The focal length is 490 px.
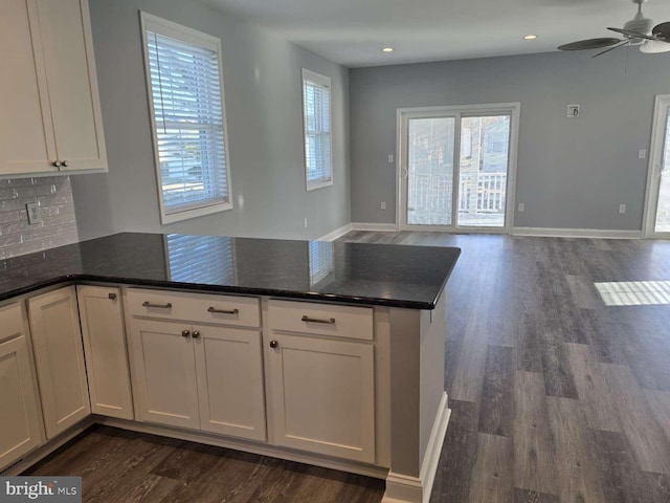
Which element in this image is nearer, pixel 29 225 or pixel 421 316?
pixel 421 316

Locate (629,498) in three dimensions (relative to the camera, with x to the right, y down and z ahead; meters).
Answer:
(1.15, 0.96, 1.91)

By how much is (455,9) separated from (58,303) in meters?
4.05

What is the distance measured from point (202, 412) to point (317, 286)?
0.85 m

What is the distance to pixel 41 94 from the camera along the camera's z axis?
2.27 meters

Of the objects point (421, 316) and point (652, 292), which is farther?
point (652, 292)

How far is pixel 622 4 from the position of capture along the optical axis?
436 centimetres

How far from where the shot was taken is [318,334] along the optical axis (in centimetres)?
190

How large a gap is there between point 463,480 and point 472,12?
4.09 m

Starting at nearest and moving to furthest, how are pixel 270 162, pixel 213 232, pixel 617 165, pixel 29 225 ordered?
pixel 29 225 < pixel 213 232 < pixel 270 162 < pixel 617 165

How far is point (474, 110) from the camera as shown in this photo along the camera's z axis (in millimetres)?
7191

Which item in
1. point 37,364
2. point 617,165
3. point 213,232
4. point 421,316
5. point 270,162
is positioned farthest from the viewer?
point 617,165

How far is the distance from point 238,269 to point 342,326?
1.96 ft

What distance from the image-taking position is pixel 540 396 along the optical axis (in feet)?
8.84

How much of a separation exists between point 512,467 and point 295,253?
138cm

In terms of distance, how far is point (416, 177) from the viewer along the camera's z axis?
7.77 m

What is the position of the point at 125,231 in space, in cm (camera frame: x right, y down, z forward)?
(-141, -14, 329)

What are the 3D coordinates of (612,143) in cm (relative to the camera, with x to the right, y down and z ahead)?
(380, -148, 670)

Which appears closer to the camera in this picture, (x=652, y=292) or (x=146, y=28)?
(x=146, y=28)

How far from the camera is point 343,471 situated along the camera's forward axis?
2.09 meters

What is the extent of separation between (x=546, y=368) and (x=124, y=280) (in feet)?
8.08

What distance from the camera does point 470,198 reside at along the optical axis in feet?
24.7

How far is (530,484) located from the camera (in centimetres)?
200
